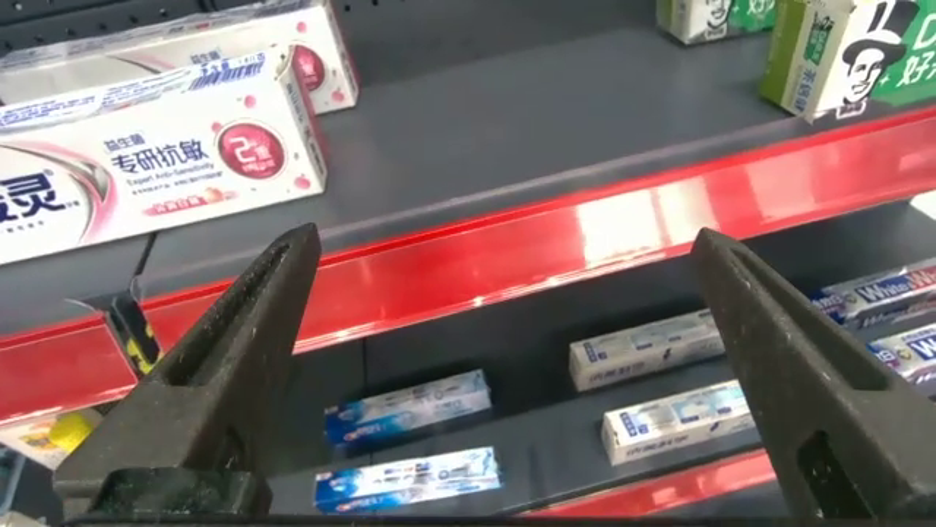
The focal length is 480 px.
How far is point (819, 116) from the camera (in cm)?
22.0
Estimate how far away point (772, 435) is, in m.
0.093
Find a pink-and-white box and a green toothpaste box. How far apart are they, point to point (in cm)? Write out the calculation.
Pink-and-white box: at (180, 147), depth ~ 20.8 cm
Green toothpaste box: at (853, 46), depth ~ 19.9 cm
Gap in the image plane ~ 29.2 cm
Depth gap = 20.8 - 19.9 = 0.9 cm
Total distance = sqrt(gap in the image plane**2 + depth gap**2) = sqrt(29.2**2 + 0.9**2) = 29.2 cm
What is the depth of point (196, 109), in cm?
19.9
